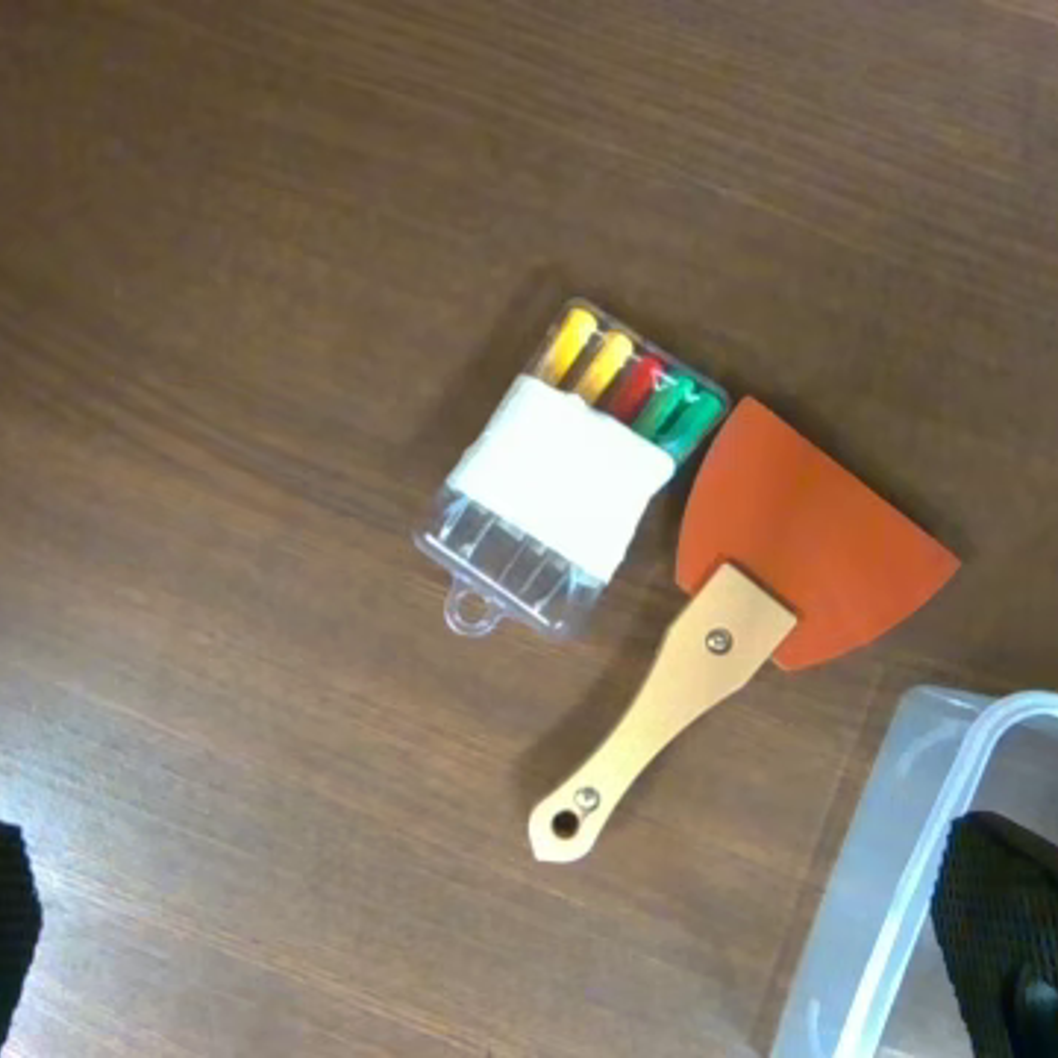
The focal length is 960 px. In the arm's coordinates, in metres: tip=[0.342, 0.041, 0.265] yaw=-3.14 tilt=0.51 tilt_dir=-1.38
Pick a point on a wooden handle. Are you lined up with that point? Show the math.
Wooden handle: at (730, 630)
Spot straight below the gripper: (565, 649)
Offset right in the picture ≈ 0.060 m
Offset up in the picture ≈ 0.009 m
Picture right, in the arm's axes = (cos(yaw), sin(yaw)) = (cos(-3.14), sin(-3.14)) = (-1.000, -0.002)
Picture up, in the arm's axes = (-sin(yaw), cos(yaw)) = (0.002, -1.000)
Move = offset right · picture right + offset up · picture up = 0.060 · (-1.000, -0.002) + 0.009 · (0.002, -1.000) = (-0.060, -0.009) m
New position = tip + move = (0.342, 0.041) + (-0.060, -0.009) = (0.282, 0.032) m
Length of the move = √((-0.060)² + (-0.009)²) = 0.061 m
Lined up (within 0.02 m)? 0.061 ≥ 0.02, so no
